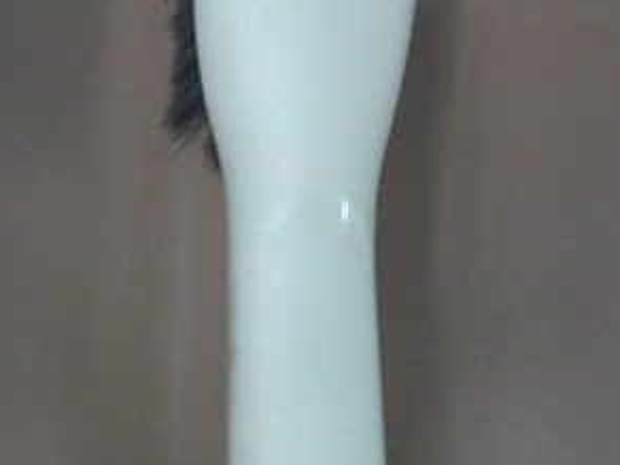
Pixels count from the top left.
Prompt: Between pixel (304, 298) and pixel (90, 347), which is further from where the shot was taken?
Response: Comparing pixel (304, 298) and pixel (90, 347), the more distant object is pixel (90, 347).

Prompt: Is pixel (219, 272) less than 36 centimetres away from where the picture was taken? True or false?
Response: true

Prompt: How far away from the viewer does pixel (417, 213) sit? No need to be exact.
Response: The depth of pixel (417, 213) is 24 centimetres.

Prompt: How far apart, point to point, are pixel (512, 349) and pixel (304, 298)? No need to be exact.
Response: Measured in 3D, the distance from pixel (512, 349) to pixel (304, 298) is 11 centimetres.

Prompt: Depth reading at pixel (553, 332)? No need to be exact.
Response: From the viewpoint of this photo, pixel (553, 332) is 24 centimetres away.

